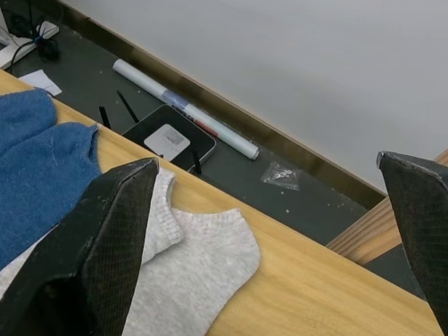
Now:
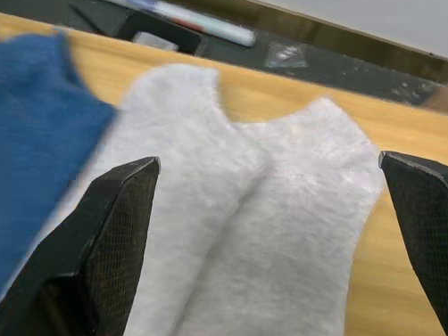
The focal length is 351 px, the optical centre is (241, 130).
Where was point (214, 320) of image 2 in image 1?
hidden
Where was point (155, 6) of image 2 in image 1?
[185, 107]
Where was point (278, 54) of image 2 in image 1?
[275, 173]
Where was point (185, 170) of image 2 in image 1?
hidden
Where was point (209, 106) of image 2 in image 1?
[161, 194]
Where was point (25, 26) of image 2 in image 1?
[78, 117]
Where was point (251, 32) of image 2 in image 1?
[257, 148]
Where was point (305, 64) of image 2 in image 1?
[297, 188]
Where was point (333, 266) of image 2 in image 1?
[200, 316]
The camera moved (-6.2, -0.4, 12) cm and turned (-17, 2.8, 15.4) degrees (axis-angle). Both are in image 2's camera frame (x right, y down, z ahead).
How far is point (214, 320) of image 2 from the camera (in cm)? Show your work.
Same point in image 1: hidden, so can't triangulate
Depth by eye ~ 15.5 cm
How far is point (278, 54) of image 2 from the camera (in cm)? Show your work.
Same point in image 1: (275, 173)
Lens distortion: small
With the camera's turn undone = (275, 173) rotated by (17, -2.8, -15.4) degrees = (254, 61)
Shift in x = 254 - 278 = -24 px
Pixels from centre = 254 - 241 = 13 px
Depth = (focal length * move right - pixels from centre * move ahead) / shift = (351 * (-6.2) - 13 * 12) / (-24) = (-2176.2 - 156) / (-24) = -2332.2 / (-24) = 97.2 cm
